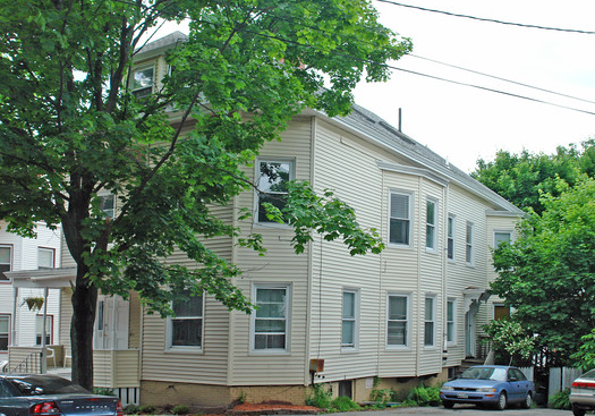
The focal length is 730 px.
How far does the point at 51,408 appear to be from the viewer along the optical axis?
34.0 ft

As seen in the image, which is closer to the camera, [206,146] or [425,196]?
[206,146]

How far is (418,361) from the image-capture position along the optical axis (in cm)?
2338

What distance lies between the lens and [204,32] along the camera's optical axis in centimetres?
1226

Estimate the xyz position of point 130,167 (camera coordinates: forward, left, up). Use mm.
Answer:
(12678, 2906, 712)

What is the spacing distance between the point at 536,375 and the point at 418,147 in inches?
402

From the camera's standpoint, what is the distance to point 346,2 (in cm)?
1335

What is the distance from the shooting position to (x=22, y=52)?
1144 centimetres

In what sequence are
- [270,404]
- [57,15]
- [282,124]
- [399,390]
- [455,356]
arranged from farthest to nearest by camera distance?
1. [455,356]
2. [399,390]
3. [270,404]
4. [282,124]
5. [57,15]

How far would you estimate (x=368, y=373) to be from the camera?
2153cm

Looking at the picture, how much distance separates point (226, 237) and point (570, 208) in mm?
13560

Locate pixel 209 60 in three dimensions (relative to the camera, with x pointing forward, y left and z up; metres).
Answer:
(11.79, 1.43, 2.38)

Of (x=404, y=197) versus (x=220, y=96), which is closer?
(x=220, y=96)

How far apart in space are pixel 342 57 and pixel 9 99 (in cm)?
639

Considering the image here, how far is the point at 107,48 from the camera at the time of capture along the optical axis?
12.4 m

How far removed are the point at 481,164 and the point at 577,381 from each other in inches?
1120

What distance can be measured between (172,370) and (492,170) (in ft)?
101

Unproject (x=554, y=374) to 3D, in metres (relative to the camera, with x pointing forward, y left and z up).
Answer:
(25.44, -8.93, -5.78)

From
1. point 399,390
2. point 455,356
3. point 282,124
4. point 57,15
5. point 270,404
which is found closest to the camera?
point 57,15

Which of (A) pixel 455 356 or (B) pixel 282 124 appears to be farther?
(A) pixel 455 356

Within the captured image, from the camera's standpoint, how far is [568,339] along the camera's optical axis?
25.0 m

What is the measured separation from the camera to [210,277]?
14.5 metres

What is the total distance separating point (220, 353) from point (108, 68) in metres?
8.05
